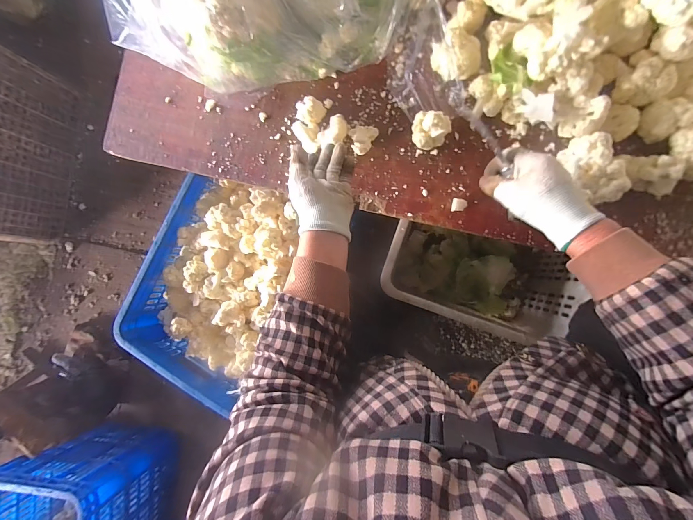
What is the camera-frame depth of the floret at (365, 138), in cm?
47.6
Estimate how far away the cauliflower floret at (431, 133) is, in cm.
44.5
